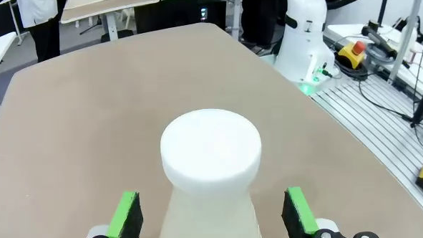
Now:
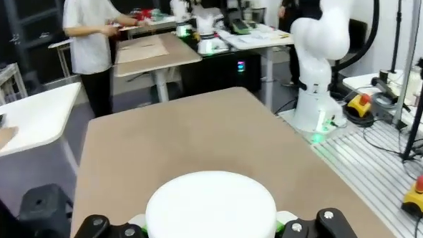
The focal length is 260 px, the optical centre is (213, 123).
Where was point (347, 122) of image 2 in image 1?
[340, 72]
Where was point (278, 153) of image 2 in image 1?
[271, 105]
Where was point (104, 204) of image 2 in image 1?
[13, 192]
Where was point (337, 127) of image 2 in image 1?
[330, 77]
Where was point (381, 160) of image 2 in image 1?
[384, 121]
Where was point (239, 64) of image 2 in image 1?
[201, 11]
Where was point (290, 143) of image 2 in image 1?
[284, 92]
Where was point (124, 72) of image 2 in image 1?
[71, 17]
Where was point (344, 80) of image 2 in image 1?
[329, 27]
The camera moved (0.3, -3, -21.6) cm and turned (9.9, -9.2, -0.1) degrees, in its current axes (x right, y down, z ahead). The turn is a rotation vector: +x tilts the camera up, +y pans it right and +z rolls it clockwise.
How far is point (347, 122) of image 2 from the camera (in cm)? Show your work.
Match in image 1: (340, 72)
Lens distortion: too large to triangulate
Depth by eye ≈ 92.8 cm
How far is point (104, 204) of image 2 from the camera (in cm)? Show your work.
Match in image 1: (13, 192)
Lens distortion: too large to triangulate
Depth by eye ≈ 52.1 cm
